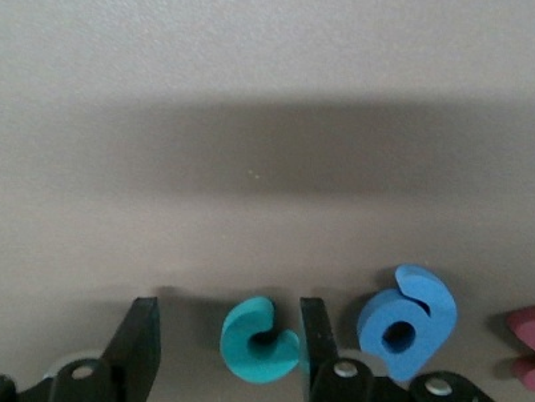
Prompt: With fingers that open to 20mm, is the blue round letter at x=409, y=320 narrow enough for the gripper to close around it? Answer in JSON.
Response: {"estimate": false}

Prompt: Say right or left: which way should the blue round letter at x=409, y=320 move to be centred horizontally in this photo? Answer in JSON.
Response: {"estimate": "left"}

